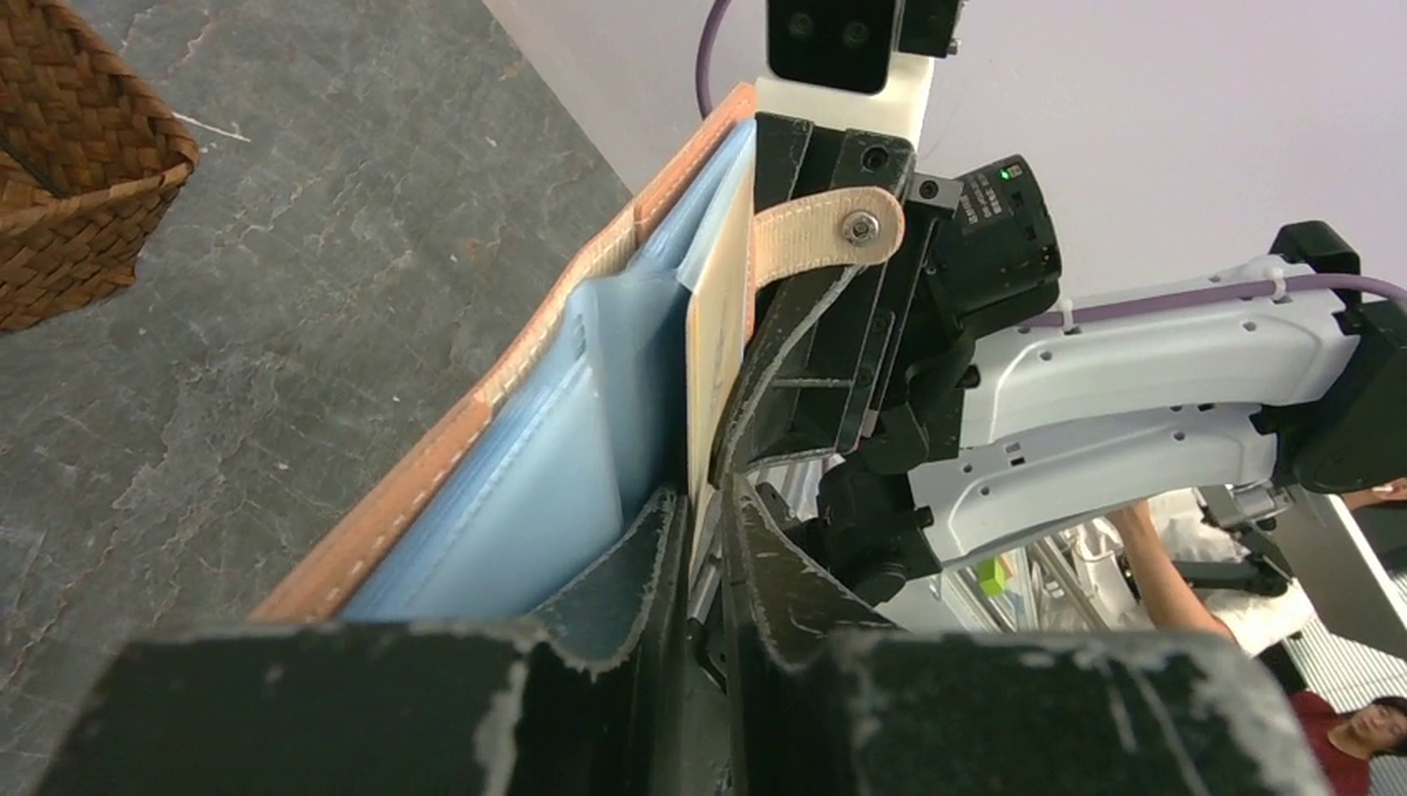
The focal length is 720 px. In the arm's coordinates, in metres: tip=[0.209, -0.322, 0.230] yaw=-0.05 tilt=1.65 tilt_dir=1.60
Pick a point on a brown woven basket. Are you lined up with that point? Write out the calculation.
Brown woven basket: pixel (100, 153)
Going straight down, the gripper lands at: (261, 755)
Gap right in the picture ≈ -0.155 m
Gap up in the picture ≈ 0.166 m
Picture right, in the arm's axes = (cos(yaw), sin(yaw)) = (cos(-0.05), sin(-0.05)) = (0.999, -0.050)
Picture up, in the arm's axes = (-sin(yaw), cos(yaw)) = (0.050, 0.999)
Move = gap right × picture right + gap up × picture up = -0.155 × (0.999, -0.050) + 0.166 × (0.050, 0.999) = (-0.147, 0.174) m
New position = tip + move = (0.209, -0.322) + (-0.147, 0.174) = (0.062, -0.148) m
Distance to move = √((-0.147)² + 0.174²) = 0.228 m
Lined up (within 0.02 m)? 0.228 ≥ 0.02, so no
